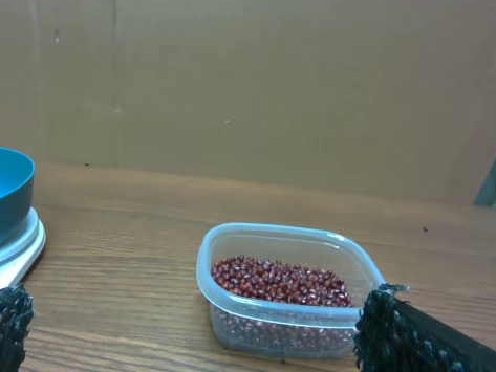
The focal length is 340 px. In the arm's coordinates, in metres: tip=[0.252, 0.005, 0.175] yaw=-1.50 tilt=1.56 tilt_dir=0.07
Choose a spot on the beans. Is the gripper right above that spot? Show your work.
Beans: at (279, 280)
Going straight down, the gripper lands: below the picture
Gap right in the picture ≈ 0.089 m
Gap up in the picture ≈ 0.184 m
Picture right, in the arm's axes = (cos(yaw), sin(yaw)) = (cos(-1.50), sin(-1.50)) = (0.071, -0.997)
Picture up, in the arm's axes = (-sin(yaw), cos(yaw)) = (0.997, 0.071)
Move = gap right × picture right + gap up × picture up = 0.089 × (0.071, -0.997) + 0.184 × (0.997, 0.071) = (0.190, -0.076) m
Target = tip + move = (0.252, 0.005) + (0.190, -0.076) = (0.442, -0.071) m
Distance to move = √(0.190² + (-0.076)²) = 0.205 m
Lined up (within 0.02 m)? 0.205 ≥ 0.02, so no
